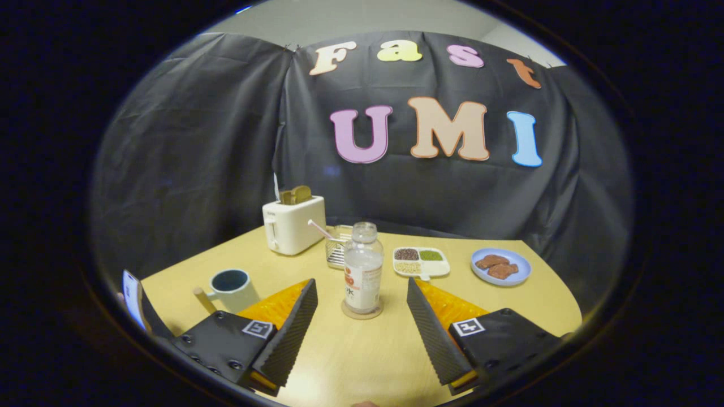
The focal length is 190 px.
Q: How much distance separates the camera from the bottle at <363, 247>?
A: Approximately 253 mm.
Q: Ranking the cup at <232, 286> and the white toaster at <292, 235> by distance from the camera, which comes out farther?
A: It would be the white toaster.
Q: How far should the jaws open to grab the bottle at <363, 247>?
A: Around 54 mm across.
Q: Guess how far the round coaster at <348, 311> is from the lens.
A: Depth: 303 mm.
